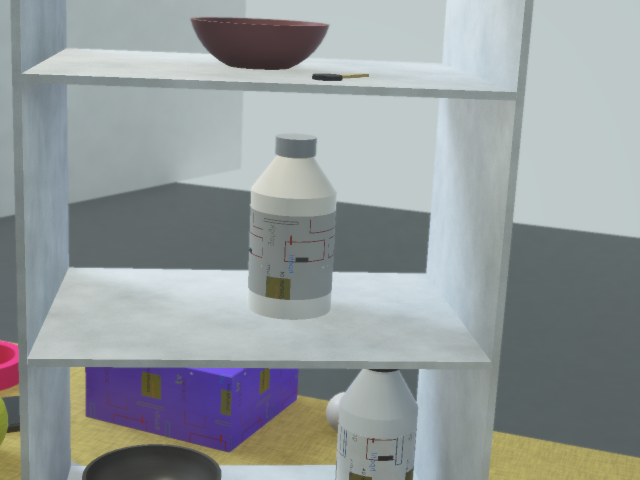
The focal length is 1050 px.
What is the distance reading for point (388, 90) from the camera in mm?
646

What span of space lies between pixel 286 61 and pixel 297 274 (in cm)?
15.1

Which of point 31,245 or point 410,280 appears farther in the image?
point 410,280

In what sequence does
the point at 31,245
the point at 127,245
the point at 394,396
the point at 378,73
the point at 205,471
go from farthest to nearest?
the point at 127,245, the point at 205,471, the point at 394,396, the point at 378,73, the point at 31,245

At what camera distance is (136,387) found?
3.250 feet

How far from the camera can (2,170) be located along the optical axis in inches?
186.59

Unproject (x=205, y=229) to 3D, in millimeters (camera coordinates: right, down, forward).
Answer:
(-516, -47, 4741)

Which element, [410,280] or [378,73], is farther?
[410,280]

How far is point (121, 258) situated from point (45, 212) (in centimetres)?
352.5

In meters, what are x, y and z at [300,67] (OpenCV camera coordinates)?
(-0.014, -0.124, 0.755)

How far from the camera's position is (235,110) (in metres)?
6.108

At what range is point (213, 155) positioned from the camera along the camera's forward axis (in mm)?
6008

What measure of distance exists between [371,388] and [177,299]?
0.161 metres

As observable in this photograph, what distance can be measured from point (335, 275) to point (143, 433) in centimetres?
26.1

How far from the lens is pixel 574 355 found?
131.66 inches

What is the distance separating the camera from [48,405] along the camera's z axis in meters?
0.764

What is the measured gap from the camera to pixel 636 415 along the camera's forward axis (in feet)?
9.494
